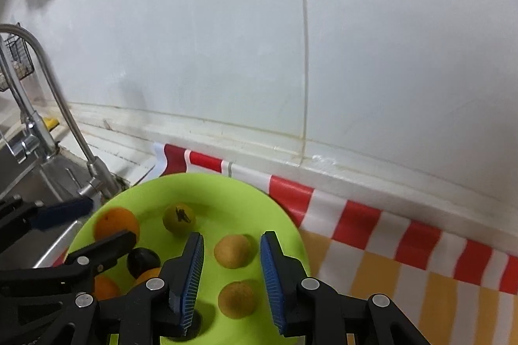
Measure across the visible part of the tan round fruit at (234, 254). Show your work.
Actual size ~ 2.8 cm
Endpoints: (234, 234), (234, 269)
Size in pixels = 269 - 234 = 35 px
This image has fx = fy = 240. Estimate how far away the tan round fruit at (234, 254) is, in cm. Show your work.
Depth = focal length * actual size / size in pixels = 240 * 2.8 / 35 = 19.2 cm
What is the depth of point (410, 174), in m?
0.162
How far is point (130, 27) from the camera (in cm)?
21.2
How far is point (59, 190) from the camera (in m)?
0.330
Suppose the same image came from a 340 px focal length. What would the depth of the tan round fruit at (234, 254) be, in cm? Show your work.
Depth = focal length * actual size / size in pixels = 340 * 2.8 / 35 = 27.2 cm
